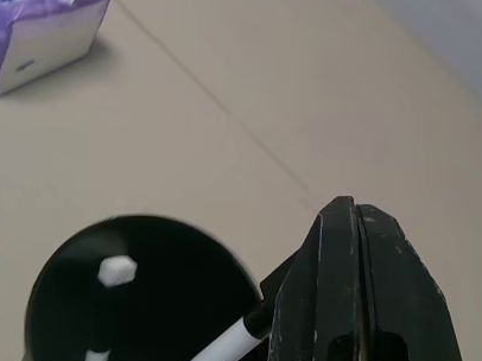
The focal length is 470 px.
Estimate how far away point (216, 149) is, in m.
0.403
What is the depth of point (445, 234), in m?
0.562
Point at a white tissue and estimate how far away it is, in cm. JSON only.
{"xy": [116, 268], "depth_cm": 18.0}
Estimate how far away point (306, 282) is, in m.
0.093
